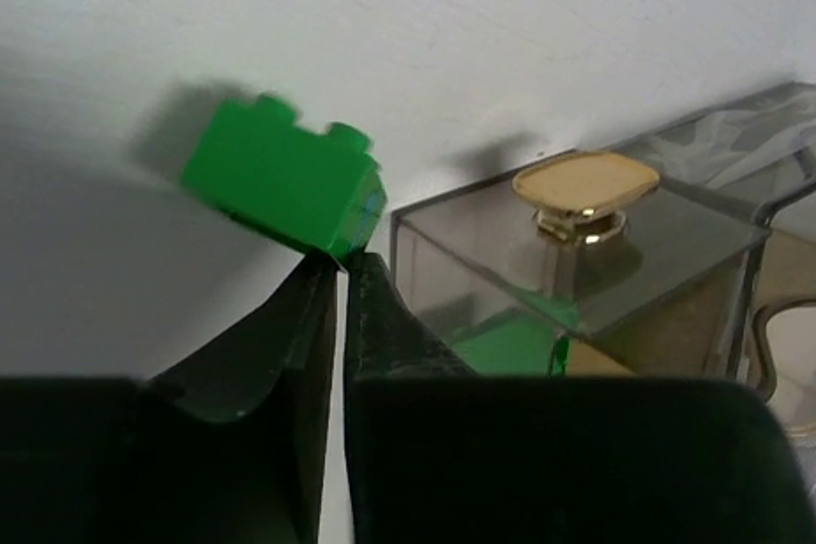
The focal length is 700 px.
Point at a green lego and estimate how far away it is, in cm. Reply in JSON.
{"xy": [301, 186], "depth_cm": 13.5}
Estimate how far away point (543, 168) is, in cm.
18.9
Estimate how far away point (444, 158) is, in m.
0.197
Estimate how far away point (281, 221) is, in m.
0.134
